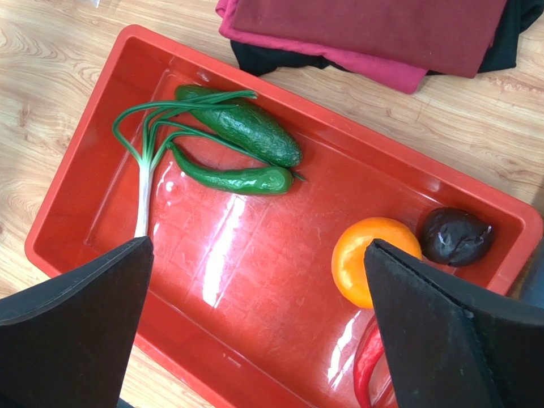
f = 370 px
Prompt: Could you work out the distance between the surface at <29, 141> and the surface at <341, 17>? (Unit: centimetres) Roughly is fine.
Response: approx 46 centimetres

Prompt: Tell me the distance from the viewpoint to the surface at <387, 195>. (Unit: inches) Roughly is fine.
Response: Its depth is about 15 inches.

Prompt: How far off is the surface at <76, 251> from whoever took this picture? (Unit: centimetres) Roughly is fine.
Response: Its depth is about 45 centimetres.

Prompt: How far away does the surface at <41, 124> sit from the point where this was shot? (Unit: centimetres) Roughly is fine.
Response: It's roughly 51 centimetres from the lens.

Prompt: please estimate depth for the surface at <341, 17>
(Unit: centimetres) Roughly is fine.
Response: It's roughly 36 centimetres from the lens.

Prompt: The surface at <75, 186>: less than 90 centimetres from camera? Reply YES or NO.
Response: YES

